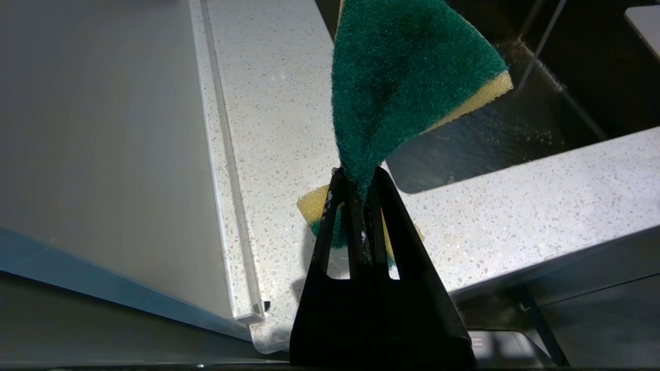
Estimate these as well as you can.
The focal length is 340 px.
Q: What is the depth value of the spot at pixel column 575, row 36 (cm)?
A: 65.3 centimeters
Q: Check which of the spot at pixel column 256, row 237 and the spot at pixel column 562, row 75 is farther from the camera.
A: the spot at pixel column 562, row 75
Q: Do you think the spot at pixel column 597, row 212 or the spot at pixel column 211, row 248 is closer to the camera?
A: the spot at pixel column 211, row 248
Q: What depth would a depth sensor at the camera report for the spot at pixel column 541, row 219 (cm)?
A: 33.7 centimeters
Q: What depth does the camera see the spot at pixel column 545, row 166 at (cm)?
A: 36.4 centimeters
